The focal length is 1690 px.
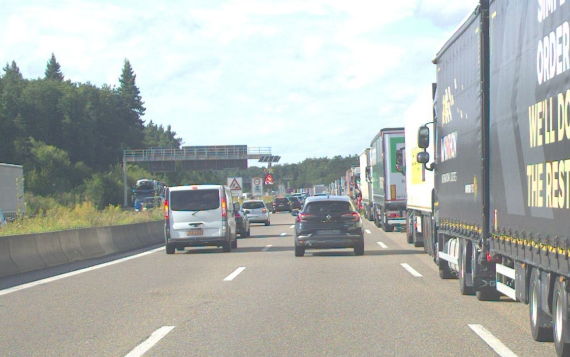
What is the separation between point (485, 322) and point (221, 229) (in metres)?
28.5

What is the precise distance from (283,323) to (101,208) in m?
32.7

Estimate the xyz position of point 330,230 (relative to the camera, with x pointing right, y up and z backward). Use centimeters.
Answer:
(113, -129, -4203)

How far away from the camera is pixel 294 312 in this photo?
857 inches

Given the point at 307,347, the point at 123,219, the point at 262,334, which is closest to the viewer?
the point at 307,347

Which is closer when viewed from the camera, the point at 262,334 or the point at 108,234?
the point at 262,334

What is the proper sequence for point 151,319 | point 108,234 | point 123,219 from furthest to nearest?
point 123,219 > point 108,234 > point 151,319

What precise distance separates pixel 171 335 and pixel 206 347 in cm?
140

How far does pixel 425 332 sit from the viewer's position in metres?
18.6

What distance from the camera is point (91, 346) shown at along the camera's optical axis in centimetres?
1728

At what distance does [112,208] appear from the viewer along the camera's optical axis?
52882 mm

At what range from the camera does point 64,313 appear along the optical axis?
2231 cm

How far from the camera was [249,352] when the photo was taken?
16.6 meters

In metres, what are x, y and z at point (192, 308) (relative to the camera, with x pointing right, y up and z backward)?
(-1.26, -1.76, -23.07)

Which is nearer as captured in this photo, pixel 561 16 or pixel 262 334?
pixel 561 16

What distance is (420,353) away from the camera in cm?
1620

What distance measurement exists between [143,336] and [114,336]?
1.07ft

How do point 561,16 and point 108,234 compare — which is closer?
point 561,16

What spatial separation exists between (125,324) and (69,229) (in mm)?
23435

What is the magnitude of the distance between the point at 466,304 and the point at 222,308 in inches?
131

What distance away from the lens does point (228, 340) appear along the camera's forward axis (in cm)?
1790

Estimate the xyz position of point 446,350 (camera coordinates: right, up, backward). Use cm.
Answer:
(158, -167, -1641)

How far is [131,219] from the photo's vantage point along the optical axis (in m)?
57.0
